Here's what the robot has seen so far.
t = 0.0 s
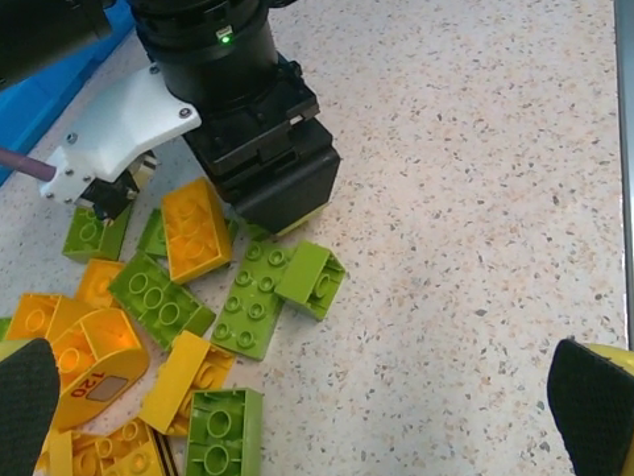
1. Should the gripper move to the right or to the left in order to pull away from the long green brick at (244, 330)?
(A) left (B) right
B
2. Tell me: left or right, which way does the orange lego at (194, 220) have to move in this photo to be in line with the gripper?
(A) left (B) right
B
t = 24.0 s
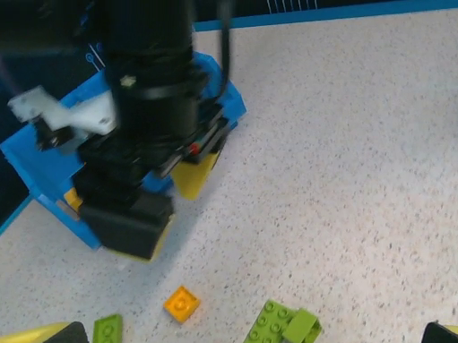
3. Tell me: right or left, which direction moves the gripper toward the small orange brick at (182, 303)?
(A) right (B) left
B
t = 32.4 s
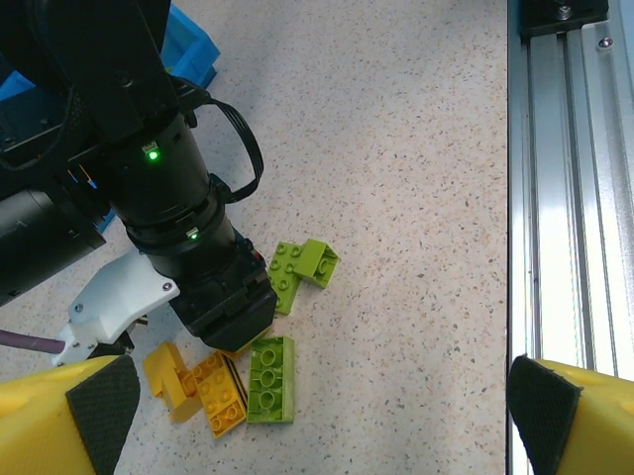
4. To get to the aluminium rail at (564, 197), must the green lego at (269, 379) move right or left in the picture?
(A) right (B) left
A
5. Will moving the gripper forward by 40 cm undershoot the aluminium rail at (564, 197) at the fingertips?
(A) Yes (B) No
B
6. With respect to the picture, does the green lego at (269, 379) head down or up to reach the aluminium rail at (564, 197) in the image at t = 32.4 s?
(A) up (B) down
A
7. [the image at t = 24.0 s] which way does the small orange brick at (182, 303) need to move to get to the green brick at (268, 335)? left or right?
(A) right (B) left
A
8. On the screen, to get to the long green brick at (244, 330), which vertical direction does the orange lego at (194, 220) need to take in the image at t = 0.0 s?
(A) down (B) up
A
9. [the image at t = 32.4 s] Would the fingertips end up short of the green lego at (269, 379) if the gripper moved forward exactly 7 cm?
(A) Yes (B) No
A
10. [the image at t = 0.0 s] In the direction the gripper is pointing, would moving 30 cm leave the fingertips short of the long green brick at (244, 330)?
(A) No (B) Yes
A
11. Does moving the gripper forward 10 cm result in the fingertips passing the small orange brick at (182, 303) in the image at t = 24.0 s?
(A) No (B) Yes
A
